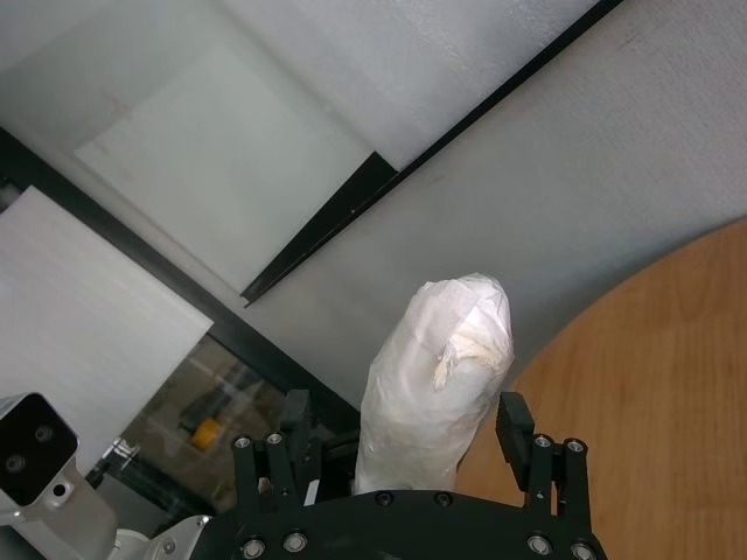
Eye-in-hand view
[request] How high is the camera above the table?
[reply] ~31.0 cm.
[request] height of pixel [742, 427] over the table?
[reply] ~0.0 cm.
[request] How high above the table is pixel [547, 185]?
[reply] ~12.0 cm.
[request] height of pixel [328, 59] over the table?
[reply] ~41.1 cm.
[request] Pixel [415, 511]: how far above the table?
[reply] ~24.7 cm.
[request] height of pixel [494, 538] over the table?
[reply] ~23.3 cm.
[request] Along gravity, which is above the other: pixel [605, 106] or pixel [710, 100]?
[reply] Pixel [605, 106].
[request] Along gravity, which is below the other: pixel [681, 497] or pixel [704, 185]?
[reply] Pixel [681, 497].
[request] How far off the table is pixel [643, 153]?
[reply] ~10.4 cm.
